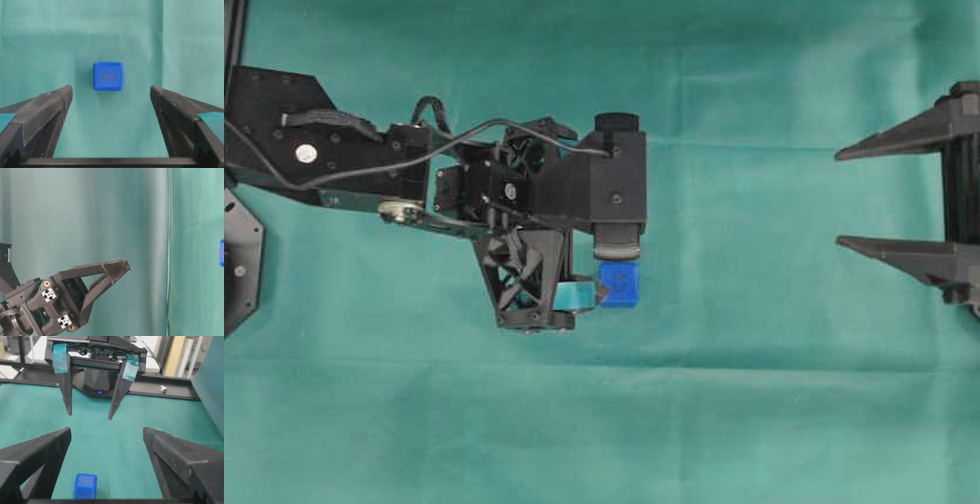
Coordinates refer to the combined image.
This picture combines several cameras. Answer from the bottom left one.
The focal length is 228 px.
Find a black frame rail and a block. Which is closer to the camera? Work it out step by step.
Black frame rail: pixel (168, 392), depth ≈ 81.9 cm
Block: pixel (85, 486), depth ≈ 40.3 cm
Compare the depths: 40.3 < 81.9
Closer: block
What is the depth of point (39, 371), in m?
0.836
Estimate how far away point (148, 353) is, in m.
1.182
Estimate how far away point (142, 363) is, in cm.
29.0
